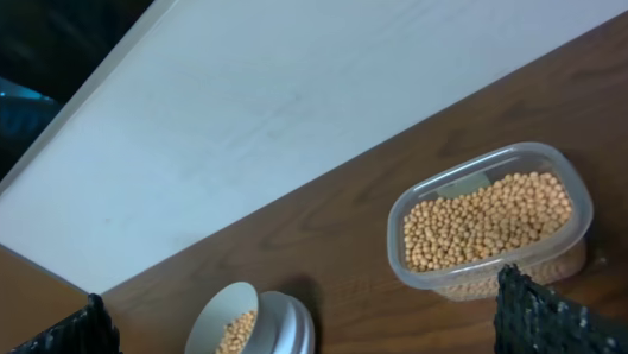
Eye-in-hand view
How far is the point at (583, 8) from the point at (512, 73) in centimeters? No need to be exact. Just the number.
10
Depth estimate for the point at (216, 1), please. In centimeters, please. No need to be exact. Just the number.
52
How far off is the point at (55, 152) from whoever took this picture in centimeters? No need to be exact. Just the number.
73
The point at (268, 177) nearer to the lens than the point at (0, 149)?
yes
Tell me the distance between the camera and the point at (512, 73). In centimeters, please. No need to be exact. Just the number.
54
